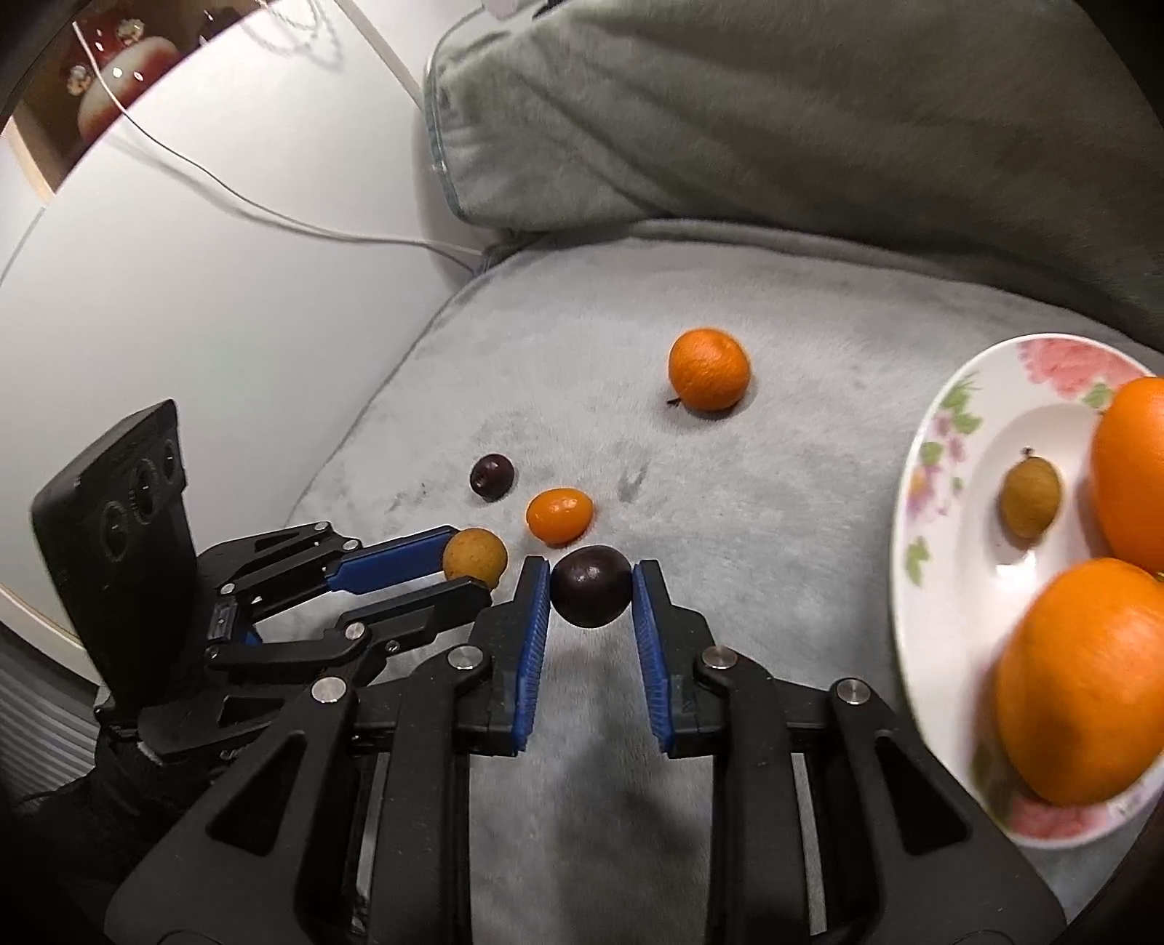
Does the kumquat measure less than 0.014 metres from side to side?

no

Is the mandarin farther from the camera than the floral plate, or is it the other way around?

The farther one is the mandarin.

Which object has the greater depth, the kumquat or the dark plum?

The kumquat, I'd say.

